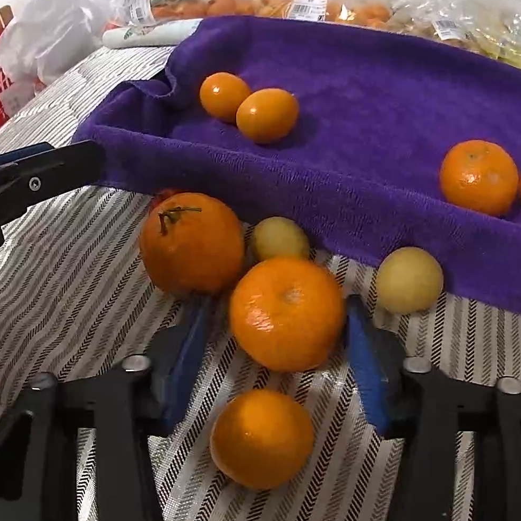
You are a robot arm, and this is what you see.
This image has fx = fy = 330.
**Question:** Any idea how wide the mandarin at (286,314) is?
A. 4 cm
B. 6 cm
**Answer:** A. 4 cm

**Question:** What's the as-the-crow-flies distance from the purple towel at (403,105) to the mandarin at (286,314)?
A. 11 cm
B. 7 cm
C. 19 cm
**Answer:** C. 19 cm

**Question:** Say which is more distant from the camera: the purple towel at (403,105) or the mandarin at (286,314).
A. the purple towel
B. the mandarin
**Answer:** A. the purple towel

